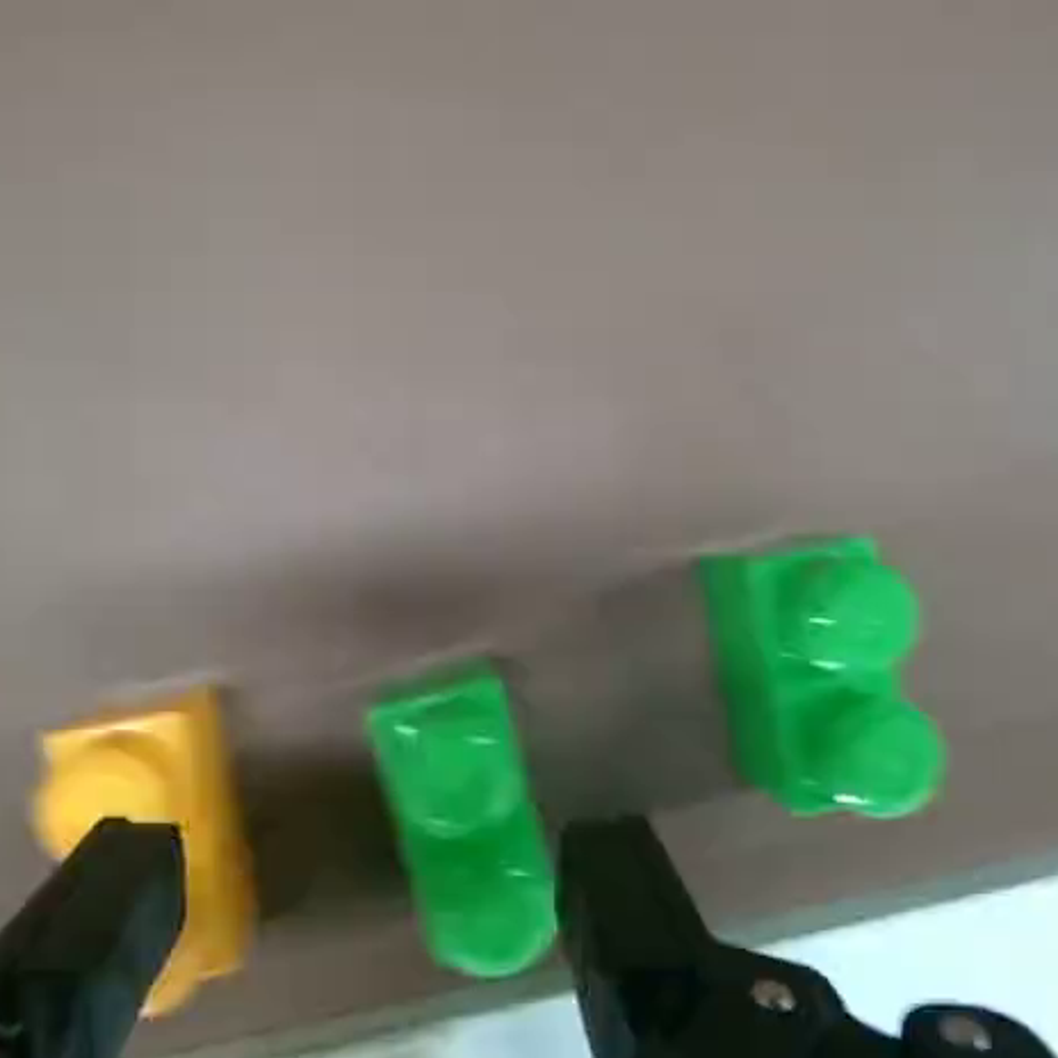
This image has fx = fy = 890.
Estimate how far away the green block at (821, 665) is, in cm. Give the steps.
Physical size ≈ 6.2 cm
Opposite edges: (799, 540), (847, 807)
Size in pixels = √((847 − 799)² + (807 − 540)²) = 271 px
Distance from the camera = focal length × physical size ÷ size in pixels = 890 × 6.2 ÷ 271 = 20.4 cm
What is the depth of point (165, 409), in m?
0.231
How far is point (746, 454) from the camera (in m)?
0.241
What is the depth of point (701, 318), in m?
0.239
